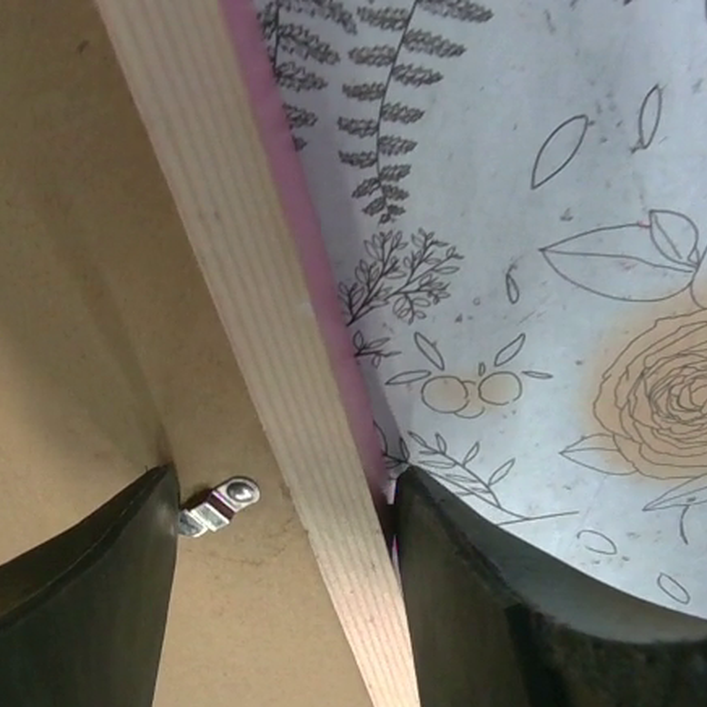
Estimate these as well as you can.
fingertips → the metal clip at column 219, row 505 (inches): 0.8
